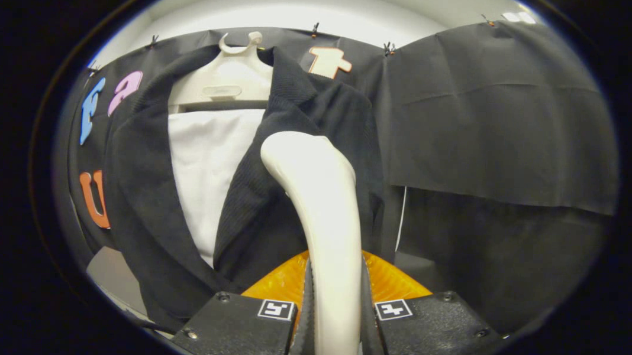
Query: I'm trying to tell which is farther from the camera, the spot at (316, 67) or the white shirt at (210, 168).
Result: The spot at (316, 67).
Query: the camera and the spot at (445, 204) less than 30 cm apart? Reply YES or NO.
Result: NO.
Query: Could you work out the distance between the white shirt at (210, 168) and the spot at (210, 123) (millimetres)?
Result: 54 mm.
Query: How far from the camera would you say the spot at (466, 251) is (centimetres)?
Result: 48.4 cm.
